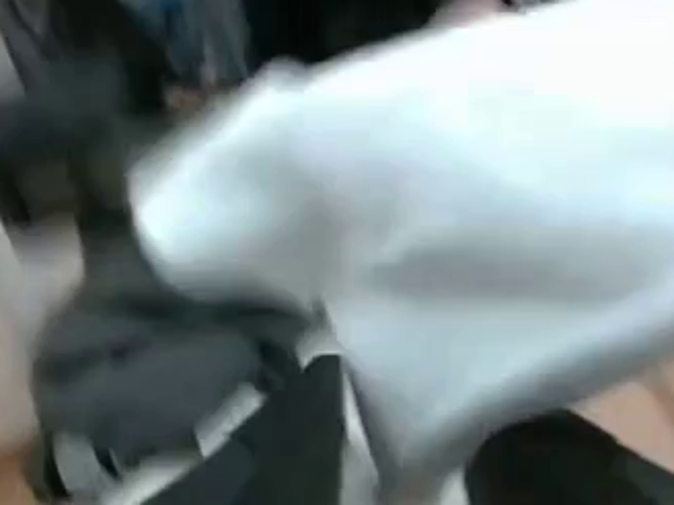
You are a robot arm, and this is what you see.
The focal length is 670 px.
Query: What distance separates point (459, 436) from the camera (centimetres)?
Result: 9.0 cm
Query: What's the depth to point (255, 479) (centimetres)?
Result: 6.4 cm
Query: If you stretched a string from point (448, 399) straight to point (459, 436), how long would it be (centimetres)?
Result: 0.5 cm
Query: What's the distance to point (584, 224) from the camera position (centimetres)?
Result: 8.3 cm
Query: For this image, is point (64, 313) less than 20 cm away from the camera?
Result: no
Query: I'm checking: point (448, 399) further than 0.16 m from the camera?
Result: no
